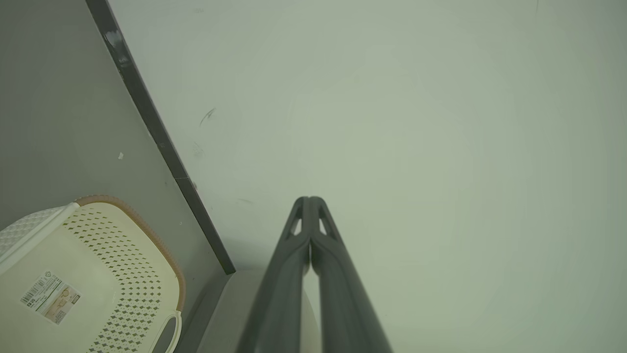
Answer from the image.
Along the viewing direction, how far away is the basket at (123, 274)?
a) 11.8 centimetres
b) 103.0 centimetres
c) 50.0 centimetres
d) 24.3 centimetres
c
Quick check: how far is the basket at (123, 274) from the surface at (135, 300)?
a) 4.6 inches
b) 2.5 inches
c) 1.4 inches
b
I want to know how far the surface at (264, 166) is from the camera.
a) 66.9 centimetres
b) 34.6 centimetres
a
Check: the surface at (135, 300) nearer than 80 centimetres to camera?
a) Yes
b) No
a
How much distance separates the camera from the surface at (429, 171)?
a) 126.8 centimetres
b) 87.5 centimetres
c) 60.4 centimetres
c
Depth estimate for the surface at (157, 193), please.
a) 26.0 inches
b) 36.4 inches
a
